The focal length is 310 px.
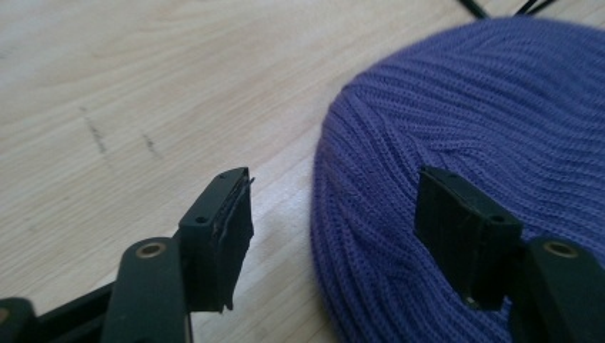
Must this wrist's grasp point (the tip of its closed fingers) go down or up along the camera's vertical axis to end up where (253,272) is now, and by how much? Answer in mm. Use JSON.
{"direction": "down", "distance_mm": 37}

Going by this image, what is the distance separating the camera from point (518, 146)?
0.430 feet

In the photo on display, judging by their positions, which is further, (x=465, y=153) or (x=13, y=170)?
(x=13, y=170)

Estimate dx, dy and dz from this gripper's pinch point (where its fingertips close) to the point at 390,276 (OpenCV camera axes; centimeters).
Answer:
(2.0, 2.8, -0.9)

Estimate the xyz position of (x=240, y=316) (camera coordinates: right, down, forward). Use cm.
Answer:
(-2.6, 6.1, 13.1)

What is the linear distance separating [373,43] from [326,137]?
0.227 ft

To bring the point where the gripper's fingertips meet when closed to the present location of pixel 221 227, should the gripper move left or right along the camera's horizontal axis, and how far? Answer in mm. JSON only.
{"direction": "left", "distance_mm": 29}

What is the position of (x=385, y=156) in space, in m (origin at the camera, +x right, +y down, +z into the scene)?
(0.032, -0.006, 0.118)

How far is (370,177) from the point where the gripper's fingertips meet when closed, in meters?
0.017

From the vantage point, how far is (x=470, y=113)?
13.7 cm

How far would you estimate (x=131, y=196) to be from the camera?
0.145m

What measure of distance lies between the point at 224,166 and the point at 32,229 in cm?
9.2

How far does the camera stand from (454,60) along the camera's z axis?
14.6 centimetres

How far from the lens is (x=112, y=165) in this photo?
5.87 inches

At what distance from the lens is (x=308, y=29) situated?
0.169m

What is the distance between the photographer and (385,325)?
0.099 meters

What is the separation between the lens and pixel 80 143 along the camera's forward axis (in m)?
0.152

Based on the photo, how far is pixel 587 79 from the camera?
14.7 centimetres

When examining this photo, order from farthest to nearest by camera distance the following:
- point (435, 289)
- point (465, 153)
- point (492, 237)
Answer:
point (465, 153), point (435, 289), point (492, 237)

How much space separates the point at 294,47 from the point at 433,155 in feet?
0.306

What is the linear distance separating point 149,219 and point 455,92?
0.151 m

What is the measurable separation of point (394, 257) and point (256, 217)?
0.213 feet

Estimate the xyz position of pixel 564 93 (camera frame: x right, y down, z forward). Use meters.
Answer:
(0.118, -0.035, 0.139)

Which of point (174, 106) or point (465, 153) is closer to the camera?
point (465, 153)

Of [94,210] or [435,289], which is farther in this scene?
[94,210]

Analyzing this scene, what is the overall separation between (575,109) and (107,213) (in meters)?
0.218

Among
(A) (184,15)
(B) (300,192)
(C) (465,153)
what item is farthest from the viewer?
(A) (184,15)
